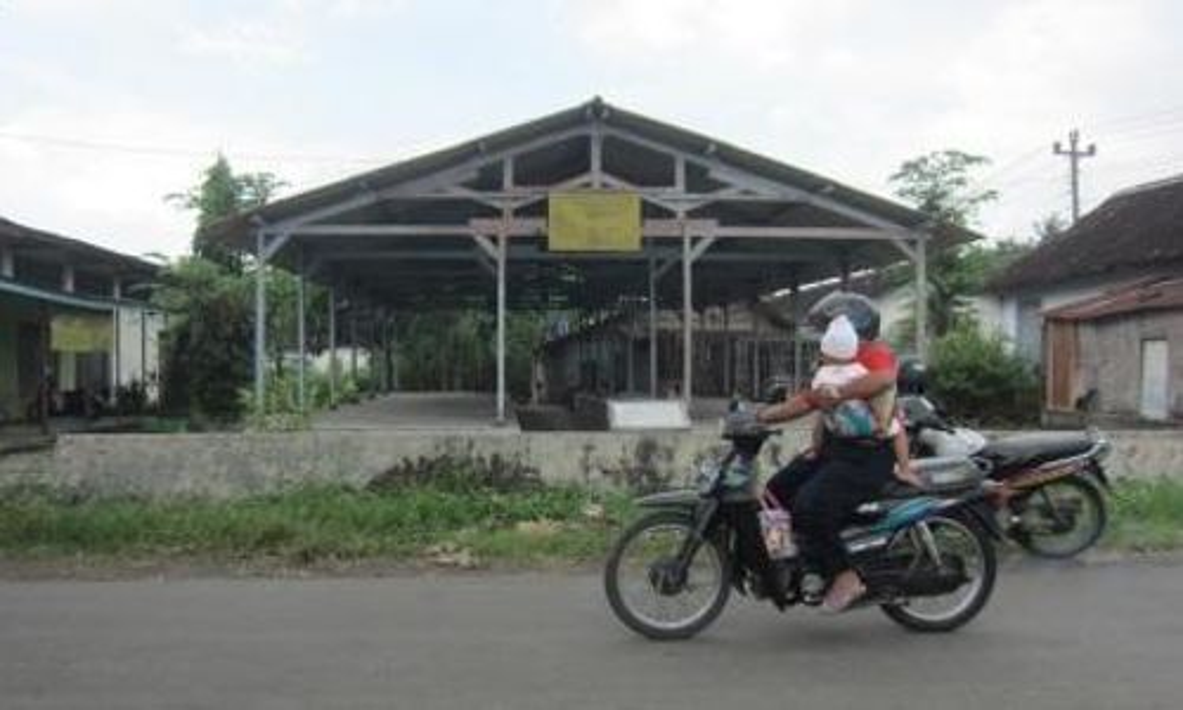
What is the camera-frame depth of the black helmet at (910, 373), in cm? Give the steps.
Edges: (912, 356), (912, 395)
Real size parallel to the image plane ≈ 27.5 cm
Apparent size = 395 - 356 = 39 px
Focal length ≈ 1520 px
Depth = focal length · real size / apparent size = 1520 · 27.5 / 39 = 1071.8 cm
